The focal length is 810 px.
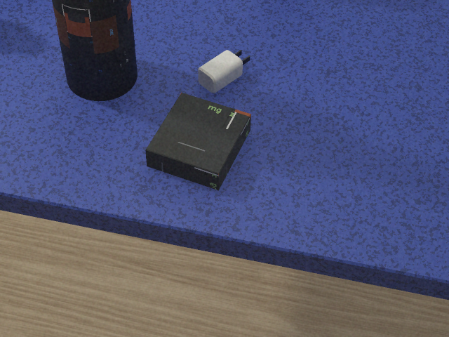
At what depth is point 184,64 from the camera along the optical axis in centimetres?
88.9

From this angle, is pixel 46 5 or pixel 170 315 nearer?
pixel 46 5

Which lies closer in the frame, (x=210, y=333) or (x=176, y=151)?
(x=176, y=151)

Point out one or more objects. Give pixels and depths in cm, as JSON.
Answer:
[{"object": "charger", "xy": [221, 70], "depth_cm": 84.8}]

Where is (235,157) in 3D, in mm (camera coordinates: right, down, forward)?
(11, -11, 802)

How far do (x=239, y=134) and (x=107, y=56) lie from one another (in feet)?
0.503

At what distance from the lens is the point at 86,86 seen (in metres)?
0.836

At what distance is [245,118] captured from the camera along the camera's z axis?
2.639ft

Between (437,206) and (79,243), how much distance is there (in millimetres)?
1009

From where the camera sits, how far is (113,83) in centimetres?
83.7

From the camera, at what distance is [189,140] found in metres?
0.784

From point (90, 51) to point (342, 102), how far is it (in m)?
0.267

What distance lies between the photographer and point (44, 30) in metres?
0.920

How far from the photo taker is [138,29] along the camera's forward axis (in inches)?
36.40

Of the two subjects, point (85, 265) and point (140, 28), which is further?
point (85, 265)

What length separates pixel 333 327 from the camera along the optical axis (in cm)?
153.2

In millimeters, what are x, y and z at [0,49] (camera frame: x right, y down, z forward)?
(-248, -132, 899)

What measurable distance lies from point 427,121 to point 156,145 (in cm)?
28.4
